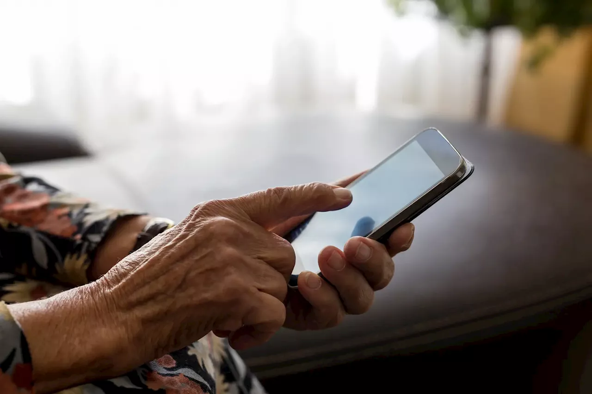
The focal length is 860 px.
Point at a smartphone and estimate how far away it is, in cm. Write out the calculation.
Position in the image: (384, 197)
Edge pixels: (289, 281), (454, 149)
Size in pixels = sqrt((454 - 289)**2 + (281 - 149)**2) = 211 px
Real size ~ 13.0 cm
Distance from the camera = focal length * real size / size in pixels = 860 * 13.0 / 211 = 53.0 cm
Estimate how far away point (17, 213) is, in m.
0.540
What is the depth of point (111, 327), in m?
0.429
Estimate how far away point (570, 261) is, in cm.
70.6
